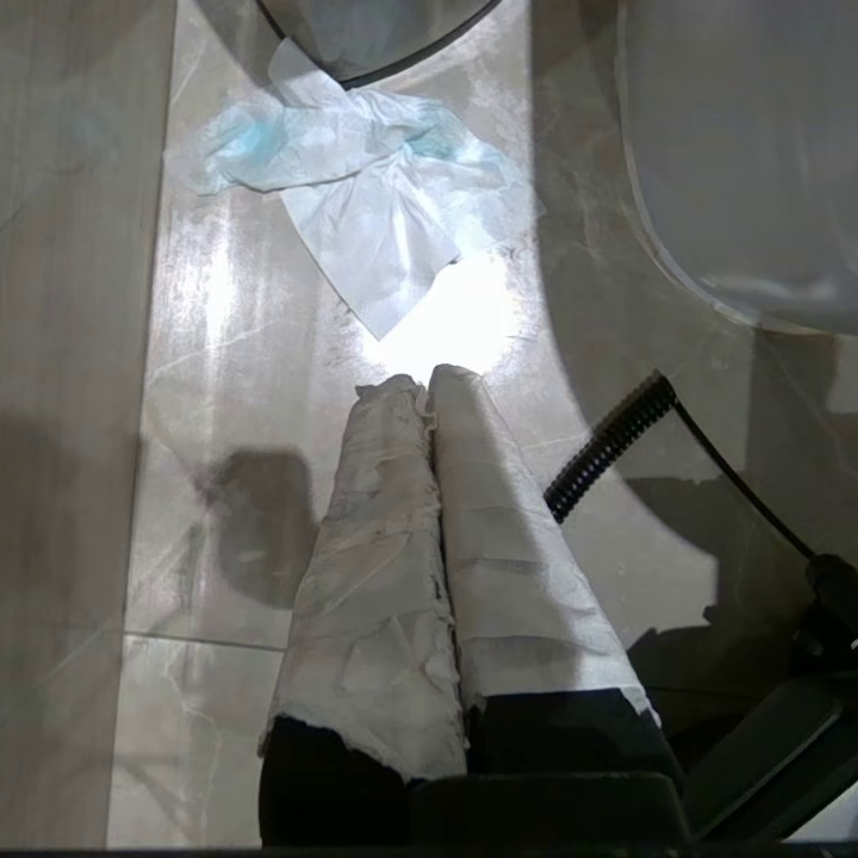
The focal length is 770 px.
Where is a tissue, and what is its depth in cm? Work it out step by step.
Pixel: (403, 192)
Opposite edges: (306, 245), (423, 97)
Apparent size = sqrt((423 - 306)^2 + (245 - 97)^2) = 189 px
Actual size ≈ 14.1 cm
Depth = focal length * actual size / apparent size = 770 * 14.1 / 189 = 57.4 cm
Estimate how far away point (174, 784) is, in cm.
60.5
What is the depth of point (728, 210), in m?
0.497
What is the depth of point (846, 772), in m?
0.352
